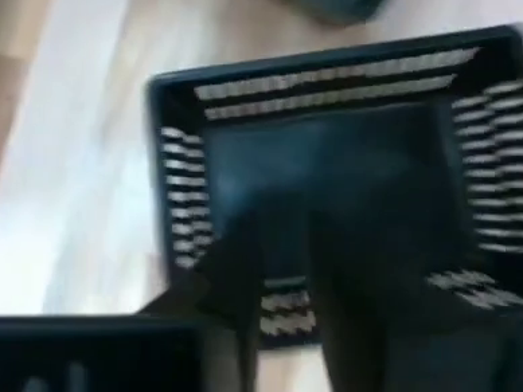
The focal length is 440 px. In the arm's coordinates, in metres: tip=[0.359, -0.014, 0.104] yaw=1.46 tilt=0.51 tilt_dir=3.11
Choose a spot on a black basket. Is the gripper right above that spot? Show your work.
Black basket: at (381, 134)
Where the gripper would land: (272, 227)
Error right in the image ≈ 0.055 m
Error up in the image ≈ 0.045 m
Image right, in the arm's axes = (cos(yaw), sin(yaw)) = (cos(1.46), sin(1.46)) = (0.111, 0.994)
Image up, in the arm's axes = (-sin(yaw), cos(yaw)) = (-0.994, 0.111)
Move = error right × image right + error up × image up = 0.055 × (0.111, 0.994) + 0.045 × (-0.994, 0.111) = (-0.039, 0.060) m
Target = tip + move = (0.359, -0.014) + (-0.039, 0.060) = (0.320, 0.046) m
Length of the move = √((-0.039)² + 0.060²) = 0.072 m
Lined up (within 0.02 m)? 0.072 ≥ 0.02, so no
